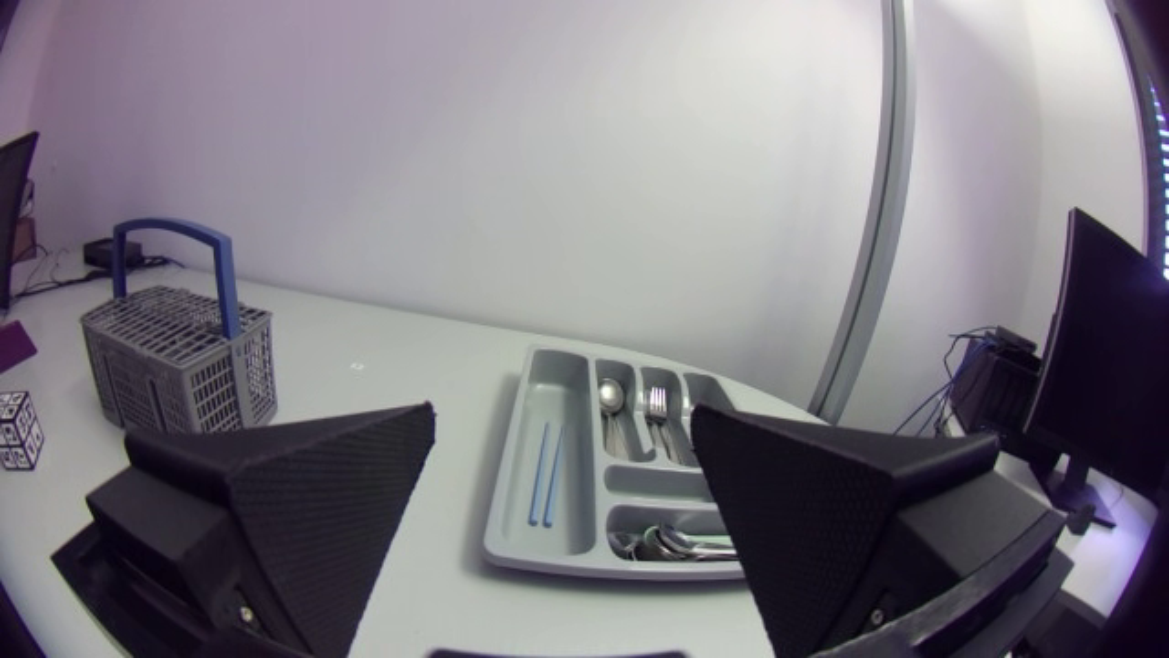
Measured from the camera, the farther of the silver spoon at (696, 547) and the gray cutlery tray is the gray cutlery tray.
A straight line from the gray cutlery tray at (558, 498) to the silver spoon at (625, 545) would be 8.9 centimetres long.
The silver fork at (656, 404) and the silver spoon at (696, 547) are 26.9 centimetres apart.
